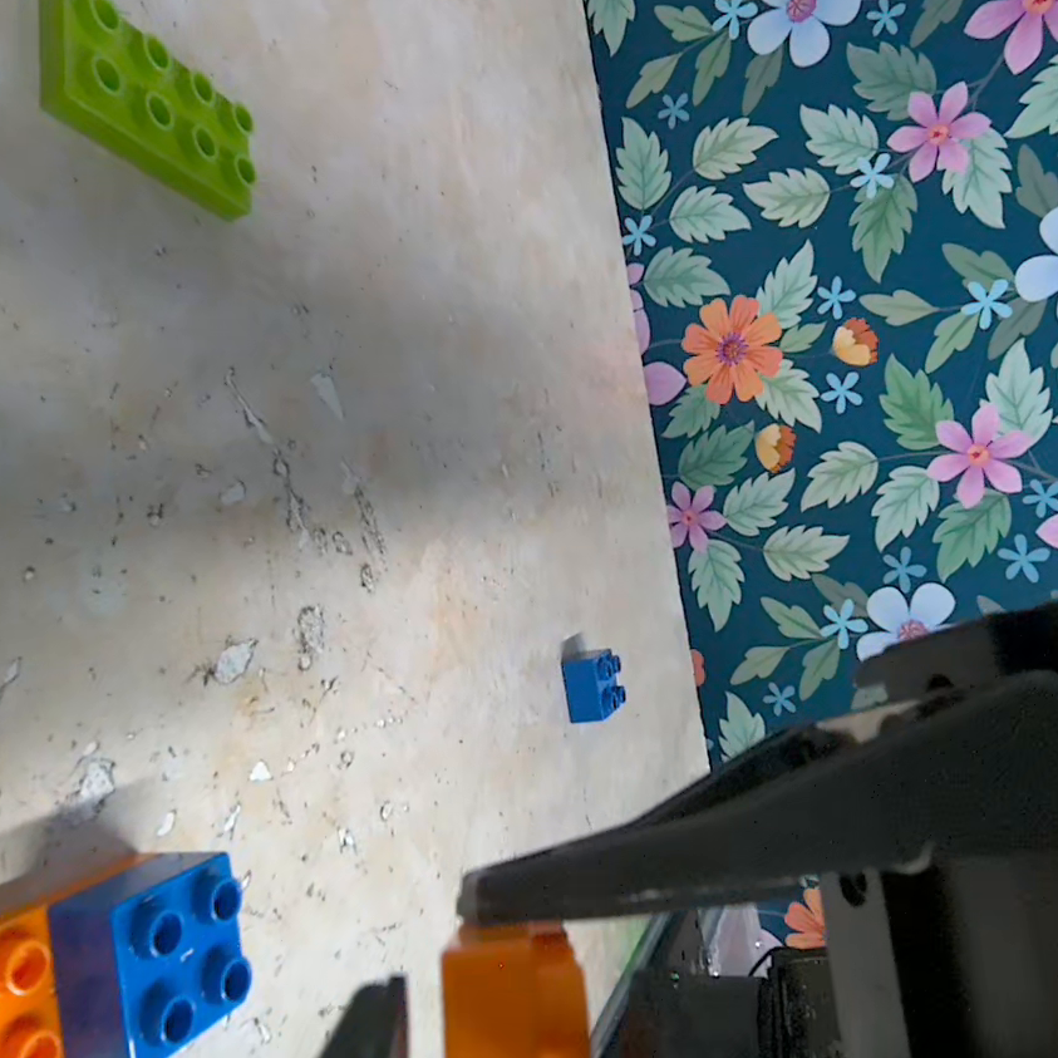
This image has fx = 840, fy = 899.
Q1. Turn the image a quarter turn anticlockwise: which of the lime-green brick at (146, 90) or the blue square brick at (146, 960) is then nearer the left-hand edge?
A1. The lime-green brick

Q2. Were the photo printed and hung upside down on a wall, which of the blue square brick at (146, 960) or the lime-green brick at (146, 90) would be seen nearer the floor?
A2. The lime-green brick

